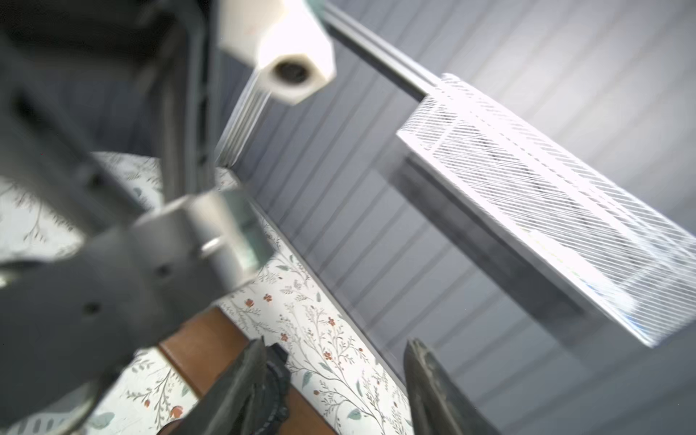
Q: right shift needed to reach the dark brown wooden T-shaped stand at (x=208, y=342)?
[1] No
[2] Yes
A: 1
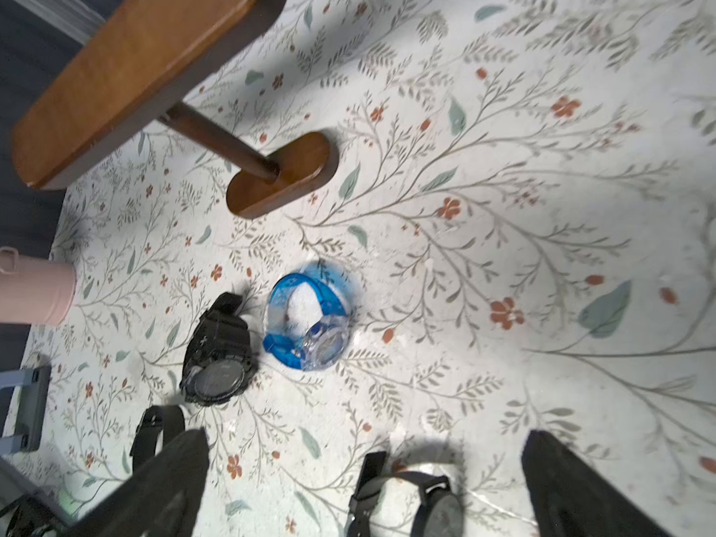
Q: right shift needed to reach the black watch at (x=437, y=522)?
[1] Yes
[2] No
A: 1
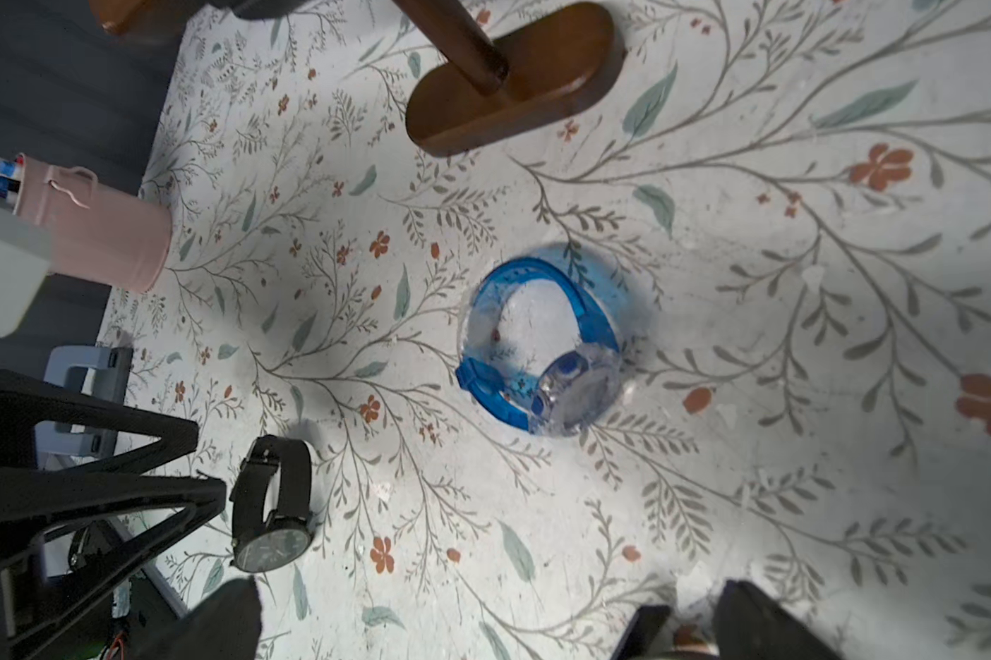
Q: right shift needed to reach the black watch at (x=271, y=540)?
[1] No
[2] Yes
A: 1
